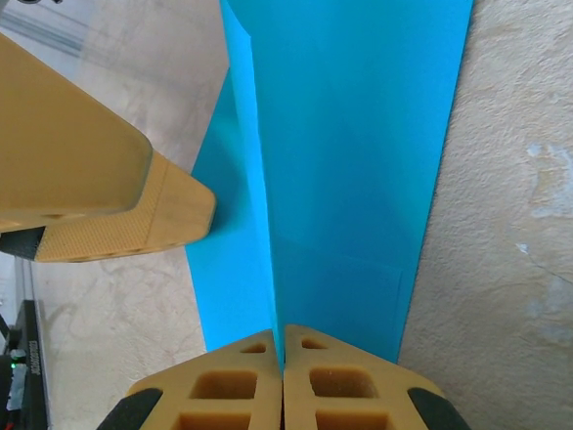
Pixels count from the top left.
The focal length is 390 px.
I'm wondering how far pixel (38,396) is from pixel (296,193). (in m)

about 0.316 m

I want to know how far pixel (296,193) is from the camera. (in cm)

about 11.1 cm

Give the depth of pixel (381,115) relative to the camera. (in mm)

about 97 mm

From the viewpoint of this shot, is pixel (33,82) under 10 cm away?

yes

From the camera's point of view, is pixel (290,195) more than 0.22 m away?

no

